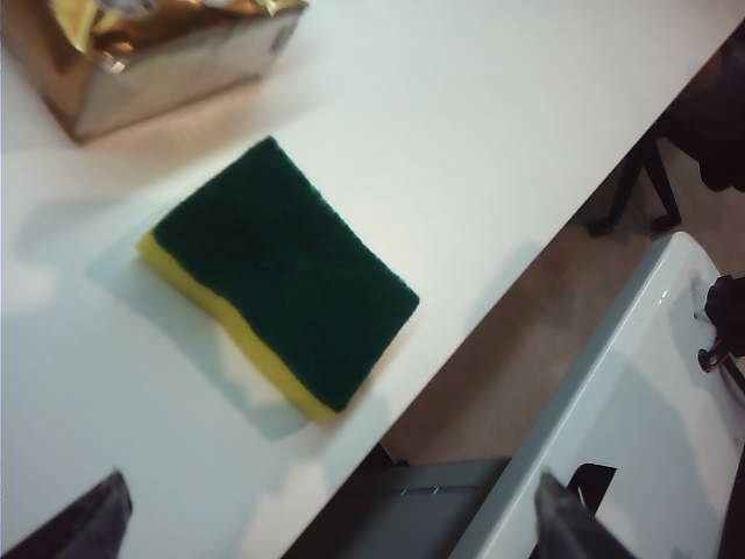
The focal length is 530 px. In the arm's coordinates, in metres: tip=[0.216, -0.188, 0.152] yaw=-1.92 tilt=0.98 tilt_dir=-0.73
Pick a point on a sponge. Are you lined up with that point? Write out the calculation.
Sponge: pixel (254, 247)
Where the gripper would land if lowered straight down: (185, 488)
Offset right in the picture ≈ 0.007 m
Offset up in the picture ≈ 0.090 m
Picture right, in the arm's axes = (cos(yaw), sin(yaw)) = (cos(-1.92), sin(-1.92)) = (-0.342, -0.940)
Picture up, in the arm's axes = (-sin(yaw), cos(yaw)) = (0.940, -0.342)
Move = offset right × picture right + offset up × picture up = 0.007 × (-0.342, -0.940) + 0.090 × (0.940, -0.342) = (0.082, -0.037) m
New position = tip + move = (0.216, -0.188) + (0.082, -0.037) = (0.298, -0.225) m
Distance to move = √(0.082² + (-0.037)²) = 0.090 m
Lined up (within 0.02 m)? 0.090 ≥ 0.02, so no
